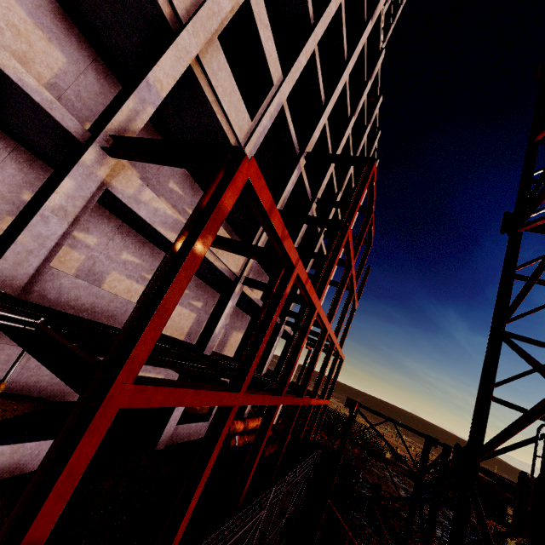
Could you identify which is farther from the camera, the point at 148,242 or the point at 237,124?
the point at 148,242

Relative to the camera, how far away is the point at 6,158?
7879 mm

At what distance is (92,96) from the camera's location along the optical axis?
9297 millimetres

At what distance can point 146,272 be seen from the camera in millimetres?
13180

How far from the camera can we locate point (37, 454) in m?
6.96

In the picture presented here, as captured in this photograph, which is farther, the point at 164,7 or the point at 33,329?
the point at 164,7

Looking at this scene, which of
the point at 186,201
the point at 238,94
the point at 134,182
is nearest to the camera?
the point at 134,182

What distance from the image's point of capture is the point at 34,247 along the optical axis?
5.59 m

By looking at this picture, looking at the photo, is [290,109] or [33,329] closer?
[33,329]

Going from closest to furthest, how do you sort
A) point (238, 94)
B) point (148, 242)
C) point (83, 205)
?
point (83, 205) < point (238, 94) < point (148, 242)

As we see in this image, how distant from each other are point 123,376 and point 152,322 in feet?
2.51

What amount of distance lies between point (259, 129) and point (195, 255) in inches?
350

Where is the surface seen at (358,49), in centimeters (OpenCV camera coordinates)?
(574, -1479, 1809)

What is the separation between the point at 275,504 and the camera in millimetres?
6418

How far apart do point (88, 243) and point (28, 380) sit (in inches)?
212

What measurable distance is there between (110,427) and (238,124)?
12.9 m

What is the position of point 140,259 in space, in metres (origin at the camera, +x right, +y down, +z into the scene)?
(-6.16, -0.61, 12.68)

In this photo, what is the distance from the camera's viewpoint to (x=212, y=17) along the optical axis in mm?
7750

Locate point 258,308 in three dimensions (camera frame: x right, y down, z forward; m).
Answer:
(-0.85, 2.19, 16.45)

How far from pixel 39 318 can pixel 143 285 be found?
8.98 meters

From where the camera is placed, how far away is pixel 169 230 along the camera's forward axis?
8.65 m

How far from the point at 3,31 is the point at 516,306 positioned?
13.6 m

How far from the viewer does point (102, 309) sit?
7.42m
